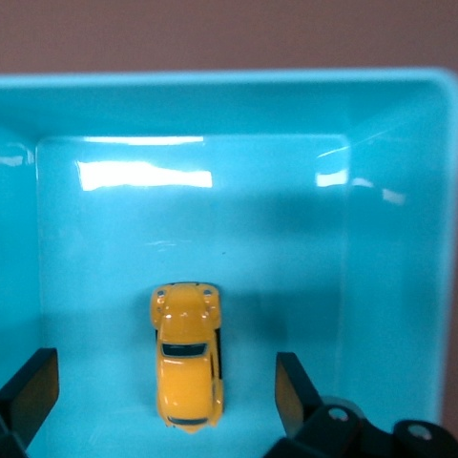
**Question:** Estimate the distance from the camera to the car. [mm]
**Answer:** 238 millimeters.

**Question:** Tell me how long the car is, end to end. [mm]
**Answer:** 101 millimeters.

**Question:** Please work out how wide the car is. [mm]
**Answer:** 43 millimeters.

